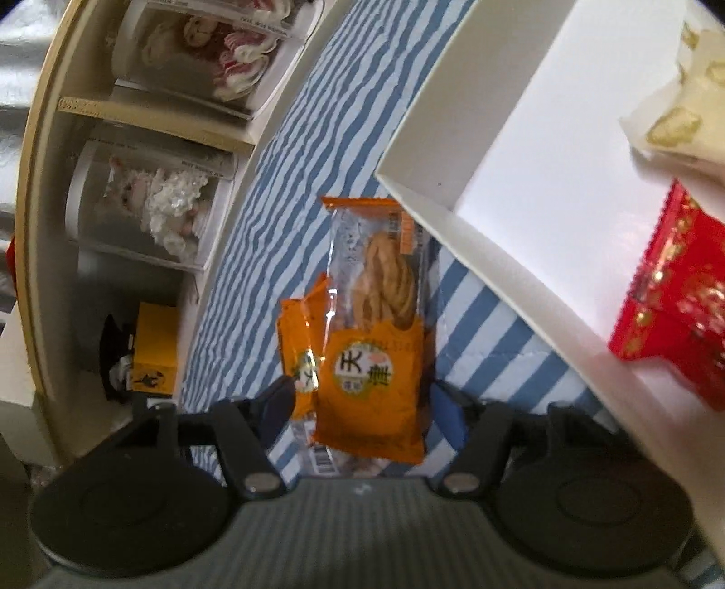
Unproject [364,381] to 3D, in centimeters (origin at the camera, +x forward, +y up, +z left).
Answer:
(14.9, -3.3, -0.1)

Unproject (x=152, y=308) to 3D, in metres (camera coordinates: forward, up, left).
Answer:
(0.637, -0.002, 0.461)

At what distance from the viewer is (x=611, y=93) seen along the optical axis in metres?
0.09

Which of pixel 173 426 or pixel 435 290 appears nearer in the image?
pixel 173 426

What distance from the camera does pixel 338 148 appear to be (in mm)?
223

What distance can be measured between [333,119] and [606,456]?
0.863 ft

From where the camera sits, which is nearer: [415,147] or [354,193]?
[415,147]

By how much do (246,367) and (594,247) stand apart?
0.28 meters

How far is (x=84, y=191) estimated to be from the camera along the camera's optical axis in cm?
29.4

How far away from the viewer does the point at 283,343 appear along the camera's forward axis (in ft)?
0.67

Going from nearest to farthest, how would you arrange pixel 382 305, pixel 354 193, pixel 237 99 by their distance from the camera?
1. pixel 382 305
2. pixel 354 193
3. pixel 237 99

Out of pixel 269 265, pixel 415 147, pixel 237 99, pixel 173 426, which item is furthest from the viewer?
pixel 237 99

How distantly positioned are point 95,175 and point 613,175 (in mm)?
498

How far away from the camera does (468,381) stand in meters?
0.14

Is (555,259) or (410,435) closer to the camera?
(555,259)

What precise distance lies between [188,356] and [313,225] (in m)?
0.36

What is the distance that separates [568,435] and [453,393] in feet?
0.15

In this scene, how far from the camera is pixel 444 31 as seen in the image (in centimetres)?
15.3

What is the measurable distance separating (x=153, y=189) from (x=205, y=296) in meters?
0.17

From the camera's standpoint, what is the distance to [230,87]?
33.4 cm

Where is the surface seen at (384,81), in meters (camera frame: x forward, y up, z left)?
(0.193, 0.154, -0.015)

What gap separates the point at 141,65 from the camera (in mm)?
265

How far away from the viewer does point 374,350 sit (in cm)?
15.0
